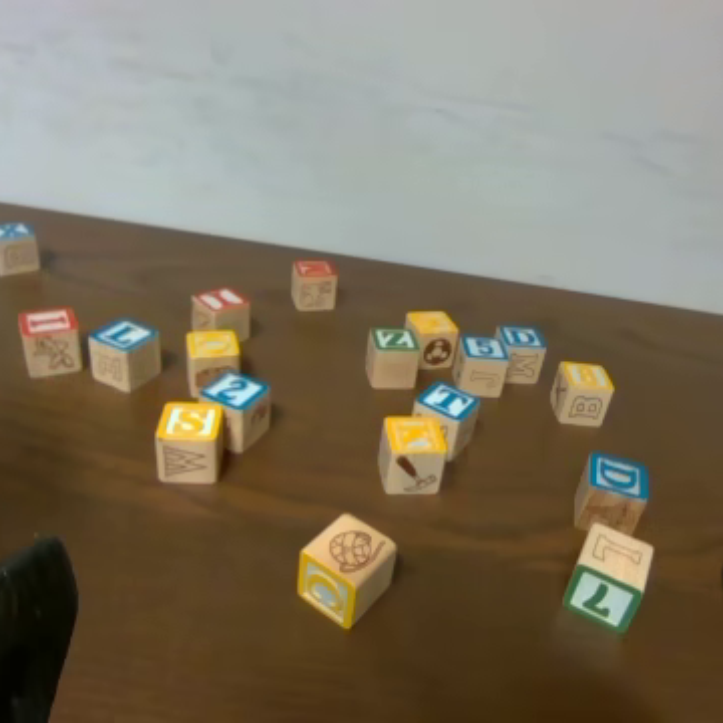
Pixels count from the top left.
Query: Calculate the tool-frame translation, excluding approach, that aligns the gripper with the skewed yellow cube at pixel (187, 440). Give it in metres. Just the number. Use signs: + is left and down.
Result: (0.105, 0.100)
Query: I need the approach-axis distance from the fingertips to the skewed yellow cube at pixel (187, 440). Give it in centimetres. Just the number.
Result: 20.4
